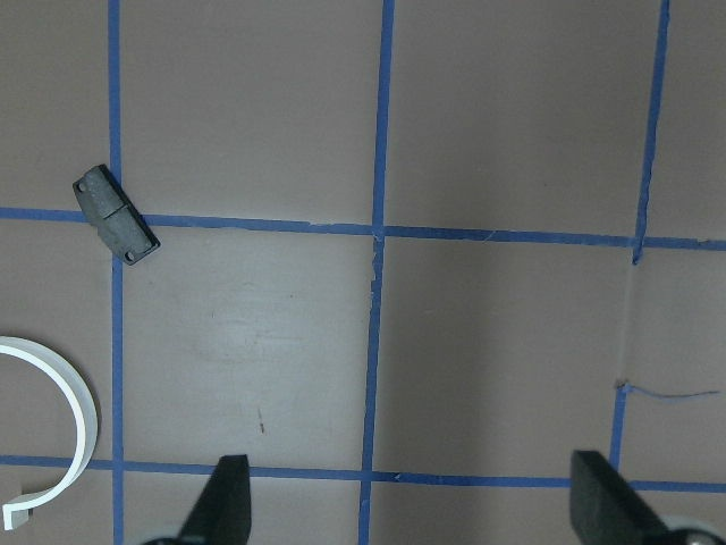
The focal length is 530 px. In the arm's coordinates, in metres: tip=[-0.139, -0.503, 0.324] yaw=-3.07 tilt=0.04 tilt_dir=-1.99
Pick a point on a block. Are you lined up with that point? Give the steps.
Block: pixel (115, 214)
Where the gripper would land: (376, 307)
Error right in the image ≈ -0.232 m
Error up in the image ≈ 0.092 m
Image right, in the arm's axes = (cos(yaw), sin(yaw)) = (cos(-3.07), sin(-3.07)) = (-0.997, -0.072)
Image up, in the arm's axes = (-sin(yaw), cos(yaw)) = (0.072, -0.997)
Move = error right × image right + error up × image up = -0.232 × (-0.997, -0.072) + 0.092 × (0.072, -0.997) = (0.238, -0.075) m
Target = tip + move = (-0.139, -0.503) + (0.238, -0.075) = (0.099, -0.578) m
Distance to move = √(0.238² + (-0.075)²) = 0.250 m
Lined up (within 0.02 m)? 0.250 ≥ 0.02, so no
